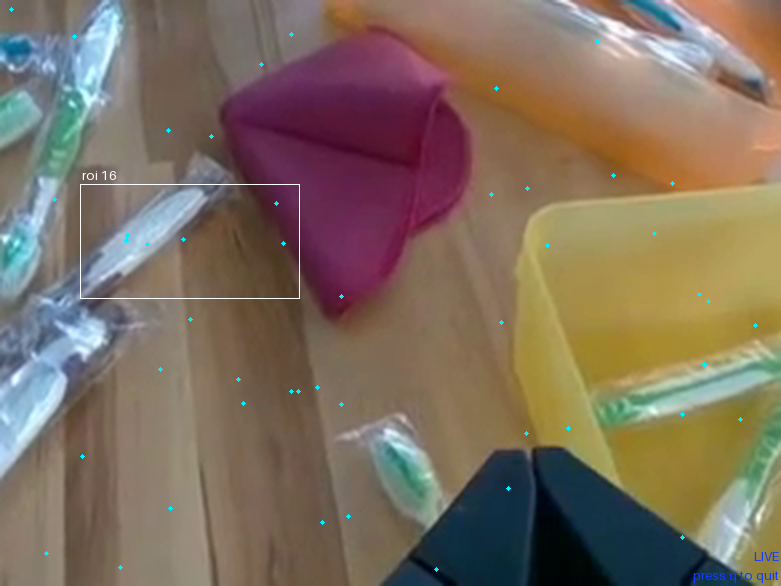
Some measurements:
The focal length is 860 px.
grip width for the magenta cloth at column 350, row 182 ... 97 millimetres
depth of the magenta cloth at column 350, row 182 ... 366 millimetres
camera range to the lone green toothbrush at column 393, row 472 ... 291 millimetres
